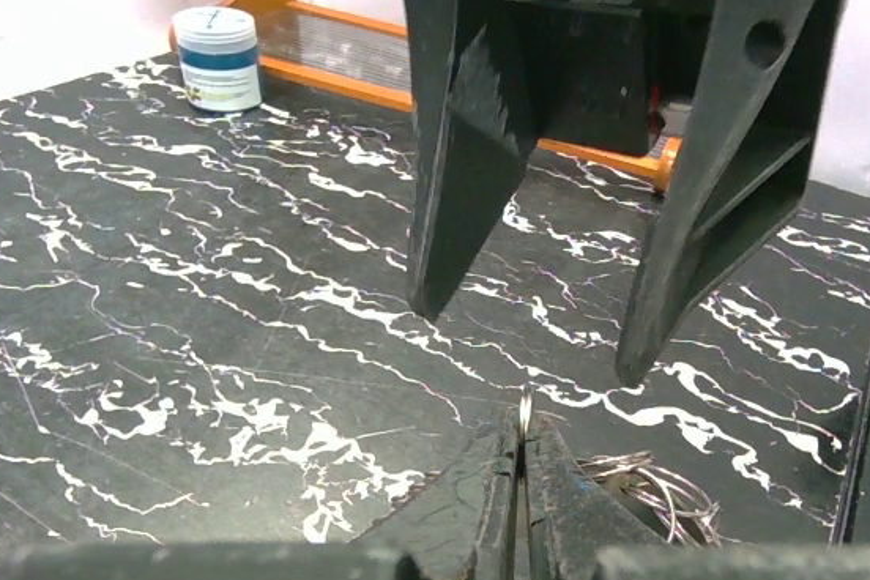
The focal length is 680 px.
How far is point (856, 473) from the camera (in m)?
0.367
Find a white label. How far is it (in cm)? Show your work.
Location: (221, 90)
Edge pixels: (186, 87), (258, 89)
Size in the image = √((258 − 186)² + (89 − 87)²) = 72 px
True size ≈ 5.9 cm
Depth = focal length × true size / size in the image = 680 × 5.9 / 72 = 55.7 cm
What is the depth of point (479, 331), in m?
0.414
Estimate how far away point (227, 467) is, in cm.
31.8
